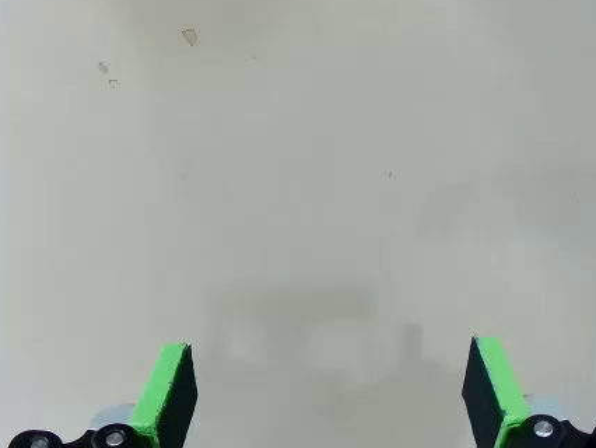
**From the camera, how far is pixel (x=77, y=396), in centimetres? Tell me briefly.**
Looking through the camera, pixel (x=77, y=396) is about 26.3 cm away.

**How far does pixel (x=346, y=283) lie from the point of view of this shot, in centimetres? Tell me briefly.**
The distance from the camera to pixel (x=346, y=283) is 24.5 cm.

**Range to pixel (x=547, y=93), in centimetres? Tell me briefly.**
Relative to the camera, pixel (x=547, y=93) sits at a depth of 23.5 cm.

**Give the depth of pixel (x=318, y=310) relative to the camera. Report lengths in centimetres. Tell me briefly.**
In this image, the depth of pixel (x=318, y=310) is roughly 24.6 cm.

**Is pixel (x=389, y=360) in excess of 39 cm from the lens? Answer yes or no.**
No

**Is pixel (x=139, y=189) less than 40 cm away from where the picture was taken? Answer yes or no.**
Yes

